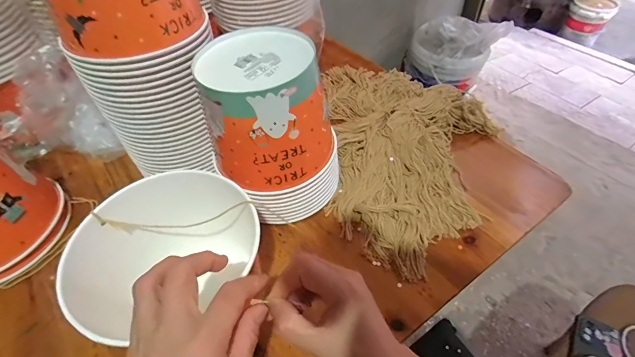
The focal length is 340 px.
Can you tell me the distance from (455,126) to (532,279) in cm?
81.7

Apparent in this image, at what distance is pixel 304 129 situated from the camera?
36.7cm

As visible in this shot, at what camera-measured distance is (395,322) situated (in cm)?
36.8

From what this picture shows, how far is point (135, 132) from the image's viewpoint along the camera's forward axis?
16.88 inches

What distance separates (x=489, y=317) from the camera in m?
1.019

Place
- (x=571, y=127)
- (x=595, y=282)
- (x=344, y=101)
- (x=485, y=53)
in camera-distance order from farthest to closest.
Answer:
(x=571, y=127), (x=485, y=53), (x=595, y=282), (x=344, y=101)

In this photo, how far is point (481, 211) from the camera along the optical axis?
451mm

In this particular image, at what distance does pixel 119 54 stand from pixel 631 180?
5.699 feet

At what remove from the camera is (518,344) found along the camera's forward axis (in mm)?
972

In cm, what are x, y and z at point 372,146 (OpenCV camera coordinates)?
(8.1, -4.7, 49.3)

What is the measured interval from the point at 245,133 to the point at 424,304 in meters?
0.272

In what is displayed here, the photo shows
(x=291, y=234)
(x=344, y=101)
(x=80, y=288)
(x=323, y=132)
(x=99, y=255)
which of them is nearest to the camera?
(x=80, y=288)

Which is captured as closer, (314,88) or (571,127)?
(314,88)

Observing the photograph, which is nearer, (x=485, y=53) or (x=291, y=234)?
(x=291, y=234)

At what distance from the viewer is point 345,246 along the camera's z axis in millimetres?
431

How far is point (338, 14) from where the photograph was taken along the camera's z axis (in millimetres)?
1731

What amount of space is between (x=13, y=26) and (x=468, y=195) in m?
0.663

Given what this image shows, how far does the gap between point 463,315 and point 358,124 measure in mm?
793

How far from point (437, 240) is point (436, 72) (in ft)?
3.549

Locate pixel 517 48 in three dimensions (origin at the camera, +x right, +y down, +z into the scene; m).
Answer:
(1.319, -0.859, 2.223)

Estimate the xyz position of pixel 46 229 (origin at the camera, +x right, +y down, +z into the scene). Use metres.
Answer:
(-0.357, 0.067, 0.443)

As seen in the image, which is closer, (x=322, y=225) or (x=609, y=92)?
(x=322, y=225)

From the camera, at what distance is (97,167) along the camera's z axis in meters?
0.539
